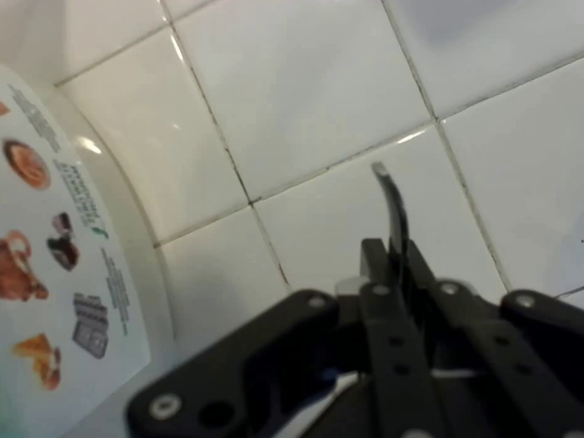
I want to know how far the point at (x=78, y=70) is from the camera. 27.8 cm
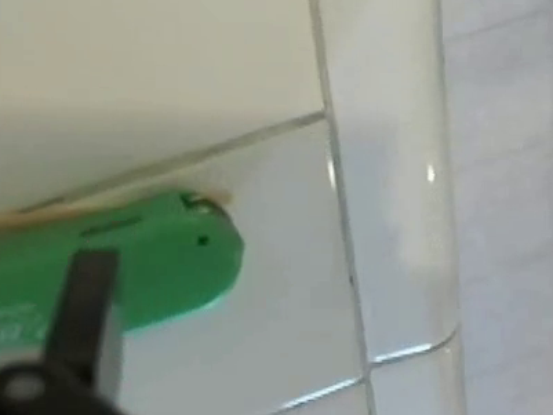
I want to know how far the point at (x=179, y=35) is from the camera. 26.9 cm
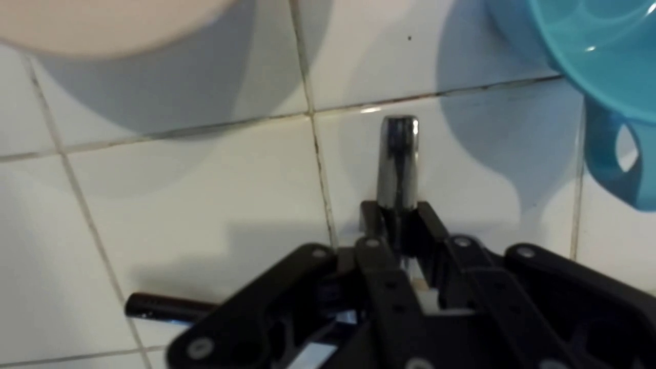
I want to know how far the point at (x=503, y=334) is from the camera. 7.9 cm
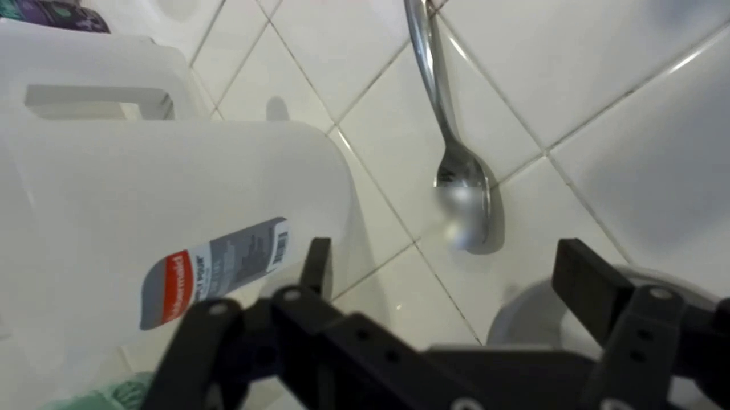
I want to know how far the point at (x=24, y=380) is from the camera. 32.3 cm
